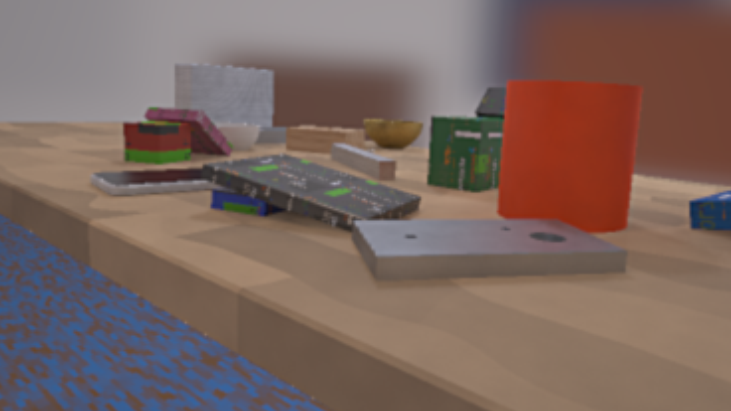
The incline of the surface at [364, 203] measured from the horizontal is 10 deg.
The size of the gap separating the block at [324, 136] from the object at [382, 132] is 0.042 metres.
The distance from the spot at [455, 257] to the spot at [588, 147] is 0.146 metres.
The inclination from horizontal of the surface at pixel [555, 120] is 90 deg.
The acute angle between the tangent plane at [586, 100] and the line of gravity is 0 deg.
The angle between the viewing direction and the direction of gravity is 78 deg.
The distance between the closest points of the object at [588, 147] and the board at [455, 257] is 0.019 metres.
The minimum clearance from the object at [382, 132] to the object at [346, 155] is 0.137 metres.
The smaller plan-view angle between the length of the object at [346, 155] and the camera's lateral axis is 71 deg.
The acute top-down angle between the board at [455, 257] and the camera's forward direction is 79 deg.
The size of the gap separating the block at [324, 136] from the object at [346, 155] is 0.037 metres.
